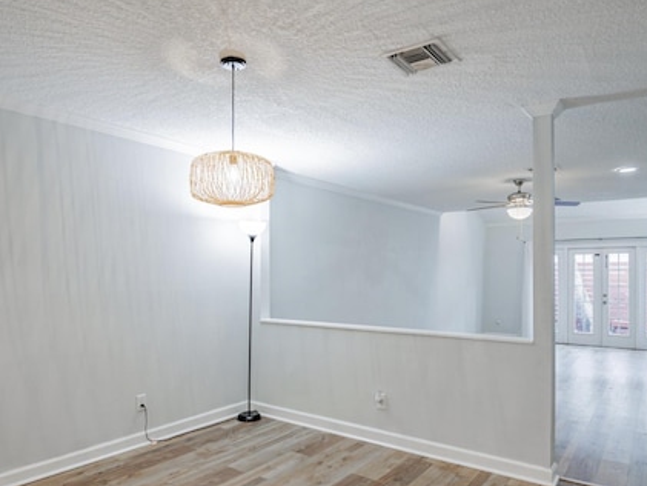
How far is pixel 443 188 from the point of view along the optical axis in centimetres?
631

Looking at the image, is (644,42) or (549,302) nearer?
(644,42)

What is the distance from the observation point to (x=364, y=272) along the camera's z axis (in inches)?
258

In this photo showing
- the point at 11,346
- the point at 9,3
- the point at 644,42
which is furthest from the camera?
the point at 11,346

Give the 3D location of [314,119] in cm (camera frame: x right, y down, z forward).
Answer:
(-7, -87, 342)

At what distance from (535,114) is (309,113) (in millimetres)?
1495

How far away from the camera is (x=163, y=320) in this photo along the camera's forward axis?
387 centimetres

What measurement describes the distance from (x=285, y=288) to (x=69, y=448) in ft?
8.28

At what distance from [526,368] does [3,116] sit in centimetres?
370

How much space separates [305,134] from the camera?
12.4ft

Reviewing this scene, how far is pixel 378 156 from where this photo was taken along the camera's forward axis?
14.8ft

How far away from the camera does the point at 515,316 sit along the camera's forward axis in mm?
10199

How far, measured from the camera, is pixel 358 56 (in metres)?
2.44

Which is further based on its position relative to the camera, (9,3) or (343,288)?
(343,288)

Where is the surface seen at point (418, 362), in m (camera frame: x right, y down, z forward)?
(0.72, 0.91, 3.63)

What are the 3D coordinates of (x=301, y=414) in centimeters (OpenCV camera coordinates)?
(-19, 154, 426)

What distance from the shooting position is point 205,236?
424 cm

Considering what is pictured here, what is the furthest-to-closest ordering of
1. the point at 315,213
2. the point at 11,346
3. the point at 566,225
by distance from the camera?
1. the point at 566,225
2. the point at 315,213
3. the point at 11,346

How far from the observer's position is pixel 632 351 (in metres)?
8.80

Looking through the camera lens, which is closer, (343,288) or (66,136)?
(66,136)

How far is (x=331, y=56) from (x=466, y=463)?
9.23 ft

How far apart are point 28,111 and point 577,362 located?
25.9 ft

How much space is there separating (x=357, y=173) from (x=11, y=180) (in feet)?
10.7
